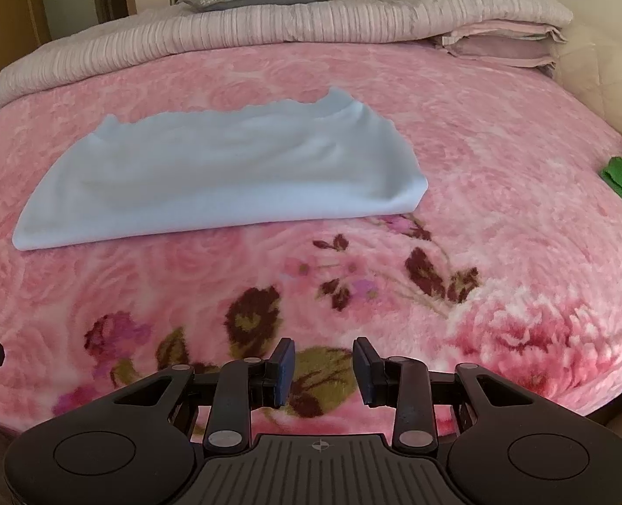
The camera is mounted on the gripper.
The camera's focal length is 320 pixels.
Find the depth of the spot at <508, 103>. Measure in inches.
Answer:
~21.1 in
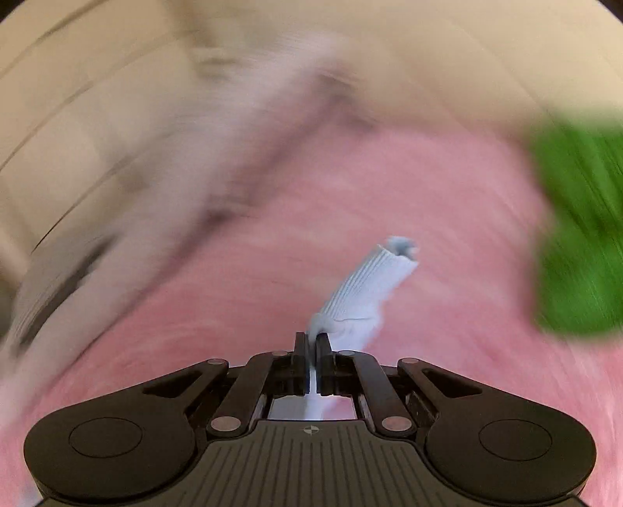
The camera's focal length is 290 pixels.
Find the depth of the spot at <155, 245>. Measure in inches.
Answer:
~20.2 in
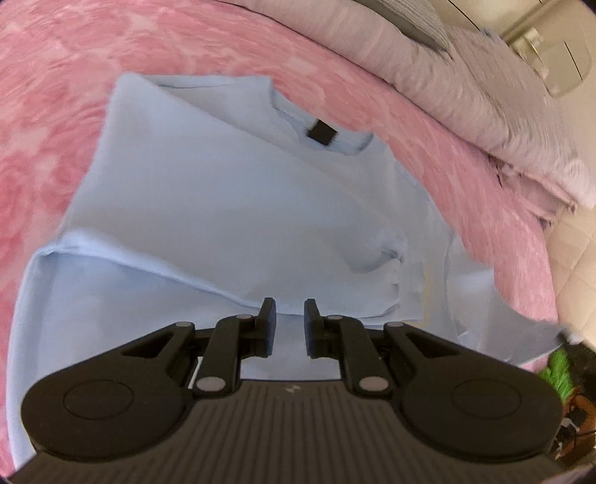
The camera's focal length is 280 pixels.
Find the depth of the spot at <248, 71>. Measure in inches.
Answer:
~12.6 in
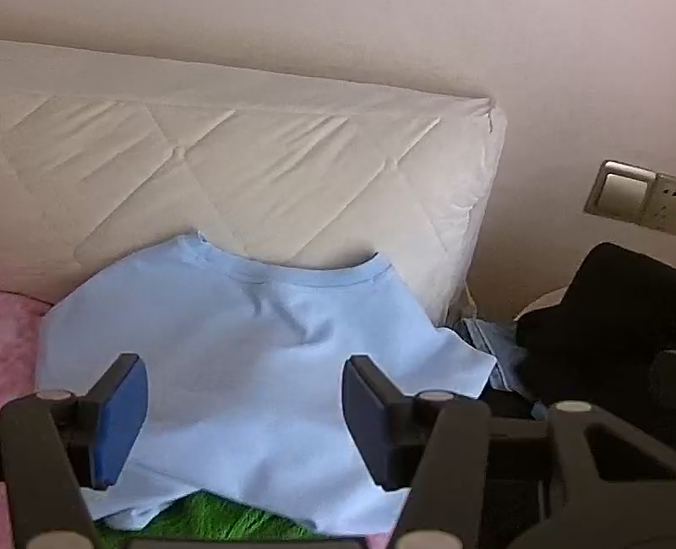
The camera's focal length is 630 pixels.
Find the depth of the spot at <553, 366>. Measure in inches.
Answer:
~25.8 in
